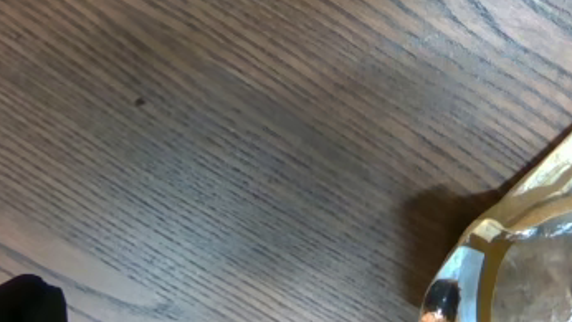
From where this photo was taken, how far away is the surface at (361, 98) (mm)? 182
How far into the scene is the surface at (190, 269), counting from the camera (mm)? 211
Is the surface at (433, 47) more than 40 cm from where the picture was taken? no
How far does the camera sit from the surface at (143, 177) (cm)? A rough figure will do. 20
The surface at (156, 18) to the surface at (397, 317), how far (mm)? 141
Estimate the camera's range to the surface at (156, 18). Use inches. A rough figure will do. 7
